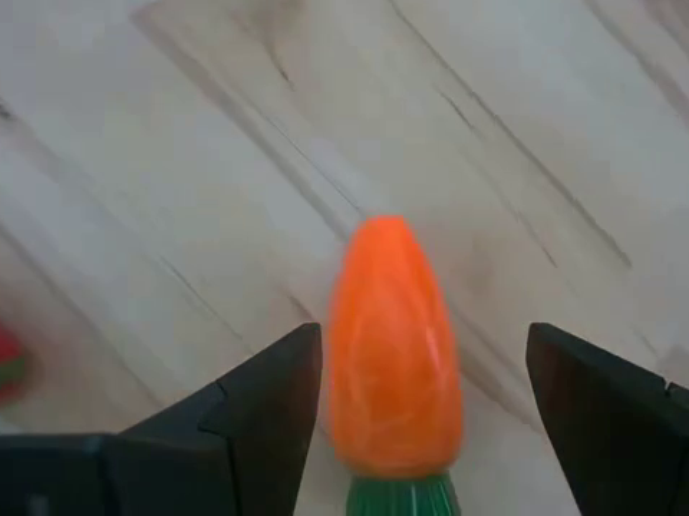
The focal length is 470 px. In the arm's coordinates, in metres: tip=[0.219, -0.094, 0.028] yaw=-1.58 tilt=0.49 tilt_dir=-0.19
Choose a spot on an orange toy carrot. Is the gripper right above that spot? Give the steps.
Orange toy carrot: at (395, 379)
Going straight down, the gripper lands at: (418, 337)
Offset right in the picture ≈ -0.006 m
Offset up in the picture ≈ -0.010 m
Picture right, in the arm's axes = (cos(yaw), sin(yaw)) = (cos(-1.58), sin(-1.58)) = (-0.009, -1.000)
Picture up, in the arm's axes = (-sin(yaw), cos(yaw)) = (1.000, -0.009)
Move = offset right · picture right + offset up · picture up = -0.006 · (-0.009, -1.000) + (-0.010) · (1.000, -0.009) = (-0.010, 0.006) m
Goal = tip + move = (0.219, -0.094) + (-0.010, 0.006) = (0.209, -0.088) m
Distance to move = √((-0.010)² + 0.006²) = 0.012 m
Lined up (within 0.02 m)? 0.012 < 0.02, so yes
